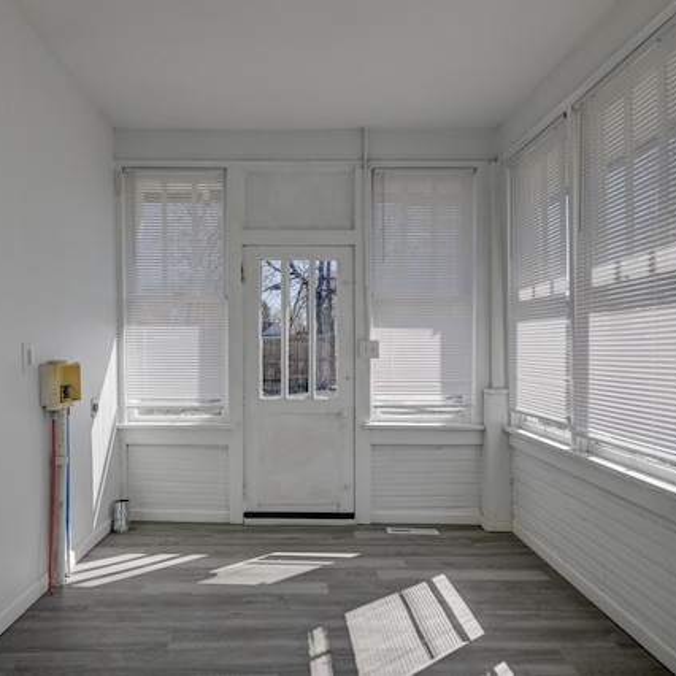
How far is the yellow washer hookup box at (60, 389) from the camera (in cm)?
328.5
